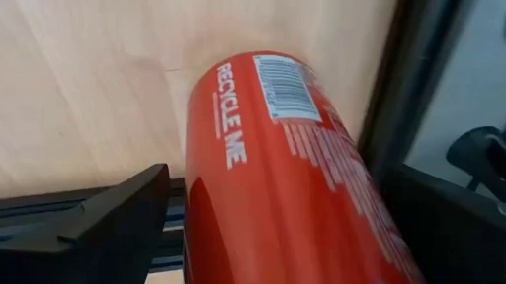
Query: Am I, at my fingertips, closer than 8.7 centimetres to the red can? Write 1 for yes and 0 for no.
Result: 1
